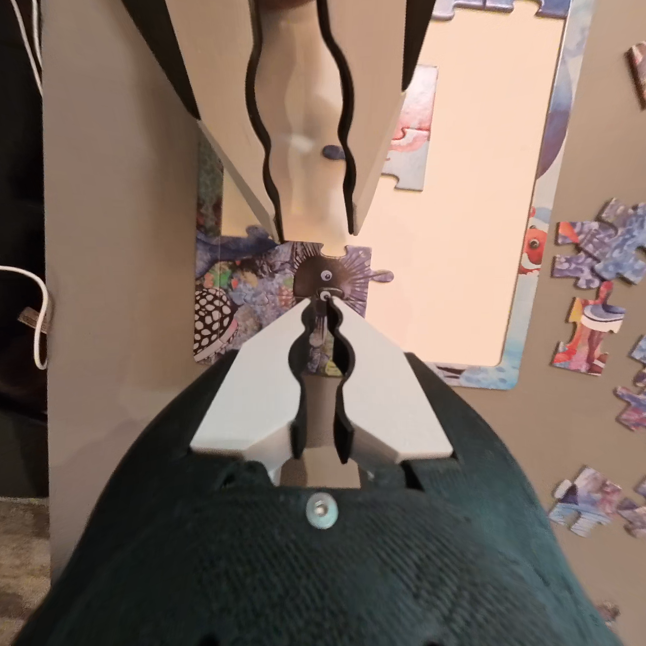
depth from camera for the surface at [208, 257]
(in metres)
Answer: 0.171 metres
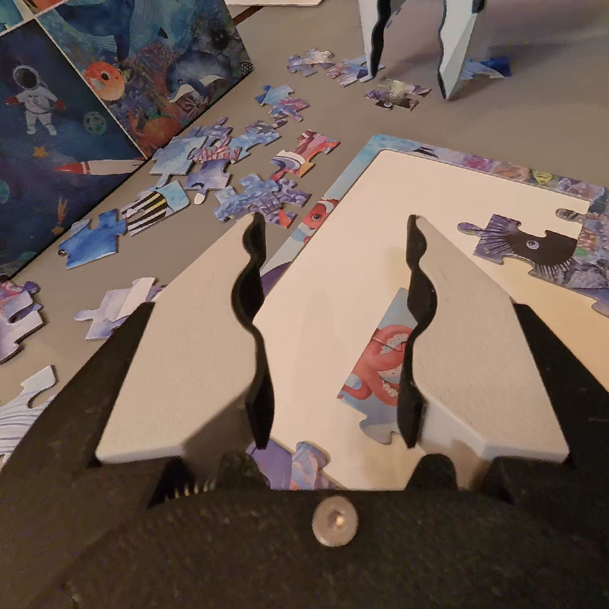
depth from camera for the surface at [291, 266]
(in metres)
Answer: 0.234 metres
